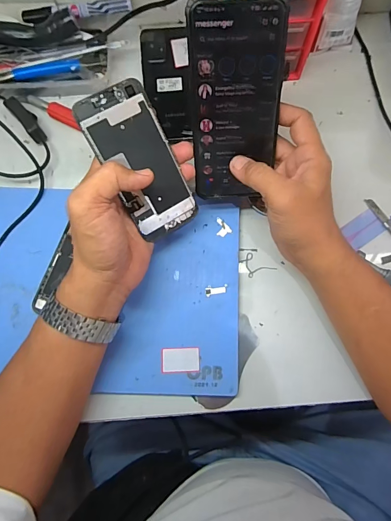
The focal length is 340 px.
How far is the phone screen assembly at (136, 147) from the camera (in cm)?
30.9
